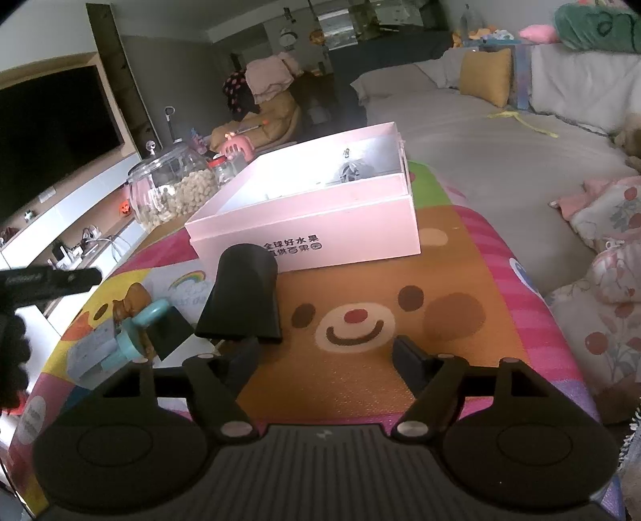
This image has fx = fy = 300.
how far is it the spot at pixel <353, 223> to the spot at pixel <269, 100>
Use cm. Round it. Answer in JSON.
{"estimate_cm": 251}
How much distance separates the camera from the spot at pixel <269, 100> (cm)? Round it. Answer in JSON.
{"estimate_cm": 223}
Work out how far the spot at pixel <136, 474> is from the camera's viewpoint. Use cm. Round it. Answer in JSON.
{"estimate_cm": 4}
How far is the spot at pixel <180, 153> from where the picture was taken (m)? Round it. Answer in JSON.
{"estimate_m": 0.73}
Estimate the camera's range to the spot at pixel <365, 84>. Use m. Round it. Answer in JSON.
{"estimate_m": 1.77}
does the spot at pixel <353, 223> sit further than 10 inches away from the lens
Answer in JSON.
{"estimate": false}
